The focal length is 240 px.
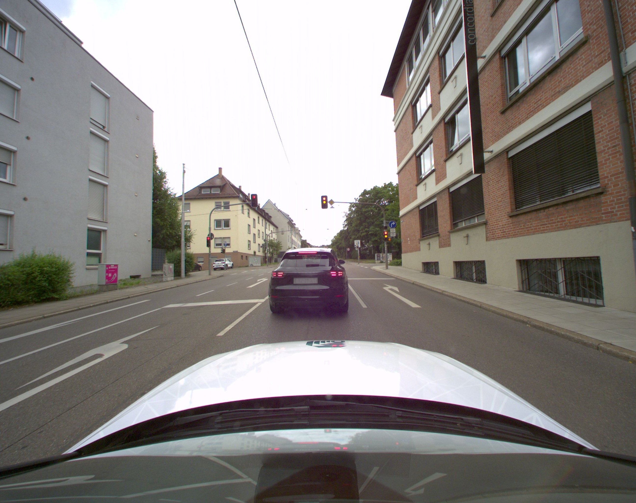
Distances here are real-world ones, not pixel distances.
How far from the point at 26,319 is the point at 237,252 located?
3133 cm

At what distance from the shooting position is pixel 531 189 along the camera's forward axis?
294 inches

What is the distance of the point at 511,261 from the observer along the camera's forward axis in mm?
8199

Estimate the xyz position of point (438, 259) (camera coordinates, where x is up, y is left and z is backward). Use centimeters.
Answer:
(-50, -655, -1341)

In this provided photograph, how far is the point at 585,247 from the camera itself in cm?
587

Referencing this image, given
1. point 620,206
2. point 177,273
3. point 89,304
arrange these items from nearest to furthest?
point 620,206, point 89,304, point 177,273

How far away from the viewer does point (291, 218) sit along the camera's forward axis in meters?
76.5

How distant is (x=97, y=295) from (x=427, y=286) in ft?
45.9

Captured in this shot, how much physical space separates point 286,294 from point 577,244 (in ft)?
24.3

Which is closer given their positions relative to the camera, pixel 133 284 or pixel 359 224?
pixel 133 284

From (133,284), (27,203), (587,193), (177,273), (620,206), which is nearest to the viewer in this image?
(620,206)

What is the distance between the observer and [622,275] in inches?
203

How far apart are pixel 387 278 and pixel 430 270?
3.14 meters

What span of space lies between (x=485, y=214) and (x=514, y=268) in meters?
2.43

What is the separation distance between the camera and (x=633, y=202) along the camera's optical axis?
4.91 m

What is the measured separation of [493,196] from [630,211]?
4.27 metres

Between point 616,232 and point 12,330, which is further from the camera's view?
point 12,330

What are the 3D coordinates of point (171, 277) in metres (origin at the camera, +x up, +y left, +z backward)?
(-1.76, 9.96, -15.69)

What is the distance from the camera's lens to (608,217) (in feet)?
17.7

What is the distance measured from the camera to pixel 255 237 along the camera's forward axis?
47.0 metres

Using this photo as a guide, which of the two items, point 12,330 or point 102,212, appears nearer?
point 12,330

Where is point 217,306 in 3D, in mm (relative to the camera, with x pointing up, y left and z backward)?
(-1671, 3154, -7113)

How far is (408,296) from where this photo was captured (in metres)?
8.13
